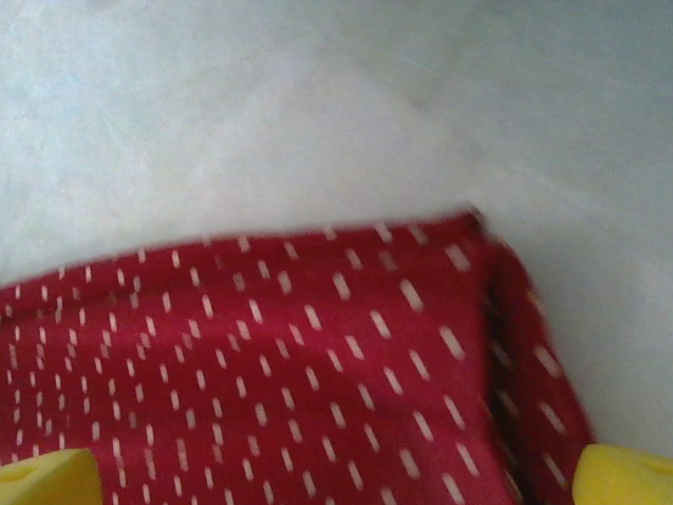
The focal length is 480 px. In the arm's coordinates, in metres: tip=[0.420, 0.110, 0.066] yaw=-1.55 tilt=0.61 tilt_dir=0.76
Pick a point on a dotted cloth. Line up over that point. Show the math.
Dotted cloth: pixel (326, 407)
Spot straight below the gripper: (403, 415)
Gap right in the picture ≈ -0.025 m
Gap up in the picture ≈ 0.000 m
Picture right, in the arm's axes = (cos(yaw), sin(yaw)) = (cos(-1.55), sin(-1.55)) = (0.021, -1.000)
Picture up, in the arm's axes = (-sin(yaw), cos(yaw)) = (1.000, 0.021)
Move = gap right * picture right + gap up * picture up = -0.025 * (0.021, -1.000) + 0.000 * (1.000, 0.021) = (-0.001, 0.025) m
Target = tip + move = (0.420, 0.110) + (-0.001, 0.025) = (0.419, 0.135) m
Length of the move = sqrt((-0.001)^2 + 0.025^2) = 0.025 m
Lined up to begin with (within 0.02 m)? 0.025 >= 0.02, so no
